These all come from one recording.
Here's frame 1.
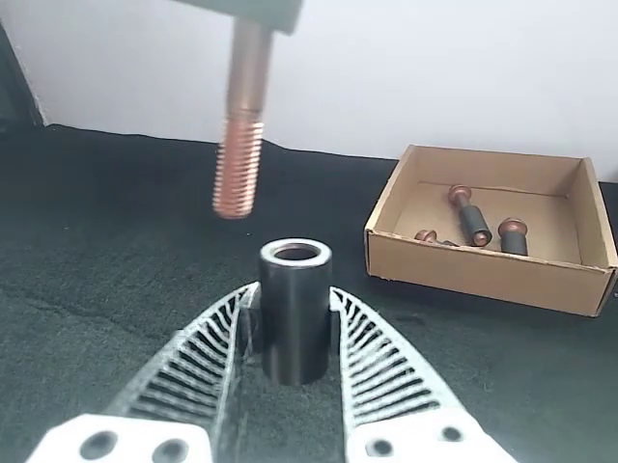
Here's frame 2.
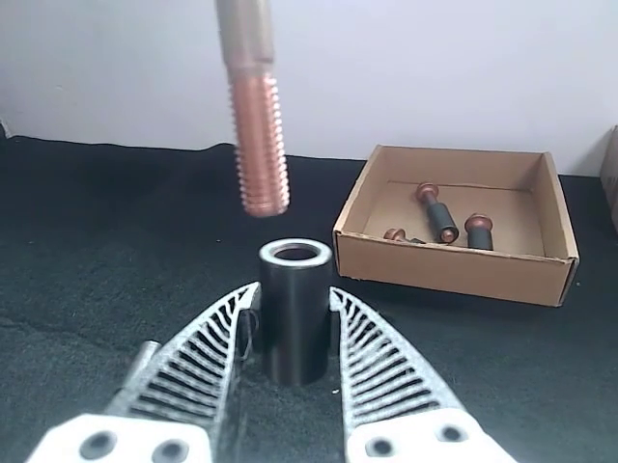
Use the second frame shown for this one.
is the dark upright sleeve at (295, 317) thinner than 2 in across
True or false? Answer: True
